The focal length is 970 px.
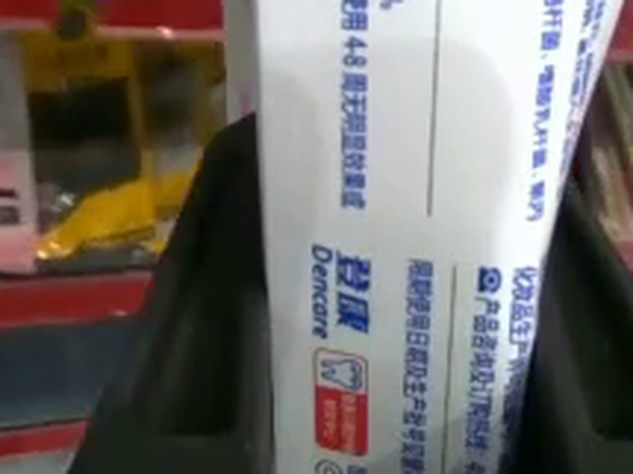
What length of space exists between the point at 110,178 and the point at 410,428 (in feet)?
2.21

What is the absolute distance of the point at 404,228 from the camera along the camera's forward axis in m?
0.08

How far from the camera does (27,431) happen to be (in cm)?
106.8

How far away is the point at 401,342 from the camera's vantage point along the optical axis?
8.6 centimetres

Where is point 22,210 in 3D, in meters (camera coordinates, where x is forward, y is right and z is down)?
(0.702, -0.217, -0.018)

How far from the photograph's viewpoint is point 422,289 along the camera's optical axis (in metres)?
0.08

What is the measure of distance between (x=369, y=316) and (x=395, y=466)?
17 mm

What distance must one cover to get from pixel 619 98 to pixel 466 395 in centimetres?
99.3

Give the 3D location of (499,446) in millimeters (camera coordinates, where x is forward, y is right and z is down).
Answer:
(91, 17, 19)

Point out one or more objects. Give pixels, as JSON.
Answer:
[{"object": "upright white toothpaste box", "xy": [446, 7]}]

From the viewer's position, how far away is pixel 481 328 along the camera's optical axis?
0.277 feet

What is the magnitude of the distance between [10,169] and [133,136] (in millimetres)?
101

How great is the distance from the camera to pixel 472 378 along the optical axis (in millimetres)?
87

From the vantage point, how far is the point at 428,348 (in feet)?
0.28

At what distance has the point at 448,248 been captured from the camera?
0.08m
